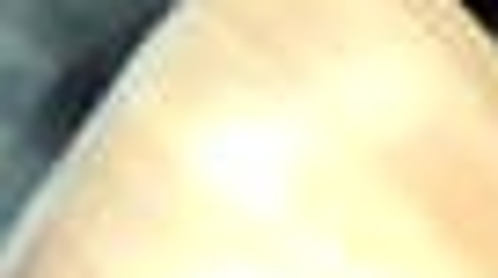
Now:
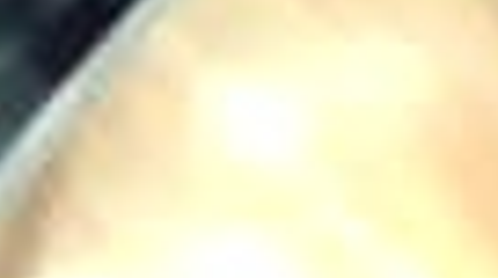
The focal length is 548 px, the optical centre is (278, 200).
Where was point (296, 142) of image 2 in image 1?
[270, 182]
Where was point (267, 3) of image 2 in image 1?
[230, 61]
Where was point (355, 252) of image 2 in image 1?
[335, 276]
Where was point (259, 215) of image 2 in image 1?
[244, 252]
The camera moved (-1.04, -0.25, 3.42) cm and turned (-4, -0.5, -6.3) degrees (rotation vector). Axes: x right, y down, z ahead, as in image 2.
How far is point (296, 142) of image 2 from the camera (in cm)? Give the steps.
In image 1: (270, 182)
Lens distortion: small
Without the rotation = (270, 182) rotated by (4, 0.5, 6.3) degrees = (279, 143)
Parallax in x = 279 − 296 = -17 px
Pixels from centre = 279 − 278 = 1 px
Depth = (focal length × move right − pixels from centre × move ahead) / parallax = (548 × (-1.04) − 1 × 3.42) / (-17) = (-569.92 − 3.42) / (-17) = -573.34 / (-17) = 33.7 cm
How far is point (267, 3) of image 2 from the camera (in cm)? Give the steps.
In image 1: (230, 61)
Lens distortion: too large to triangulate
Estimated depth ≈ 32.6 cm
